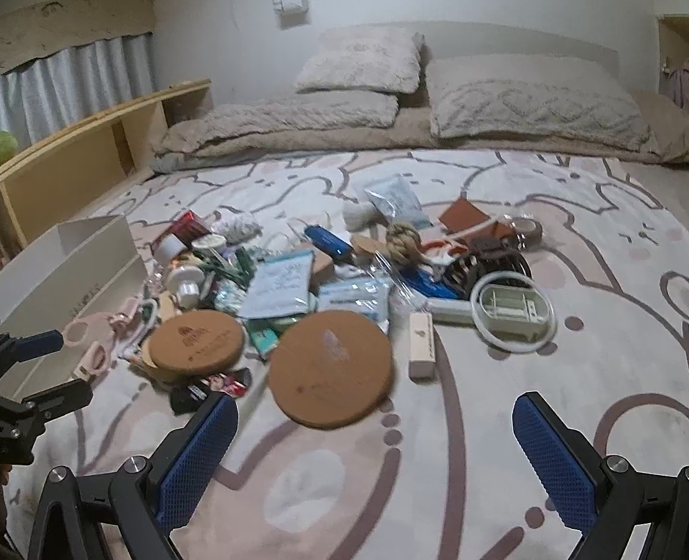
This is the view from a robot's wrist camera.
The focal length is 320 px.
How far does the camera sit from the spot at pixel column 201, row 538? I need it in m. Format: JSON
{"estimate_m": 0.143}

Report the depth value at the spot at pixel column 547, row 232. I need it in m. Format: JSON
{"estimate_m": 0.372}

Camera distance of the spot at pixel column 113, row 403? I need it in m. Format: JSON
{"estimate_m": 0.251}

Camera-to-spot at pixel column 573, row 336 range? I need it in m. Format: JSON
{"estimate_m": 0.230}

Estimate the real-world distance between the spot at pixel column 201, row 538 and the spot at pixel column 409, row 269. I need it in m. Format: JSON
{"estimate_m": 0.313}

What distance is the spot at pixel column 299, row 319 from the camera at? I need it in m. Format: JSON
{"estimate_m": 0.282}

Less than 0.4 meters between the lens and the spot at pixel column 409, row 269? Format: JSON
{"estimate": true}

What is the distance between the camera and the spot at pixel column 547, row 322? I need it in m. Format: JSON
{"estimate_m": 0.234}

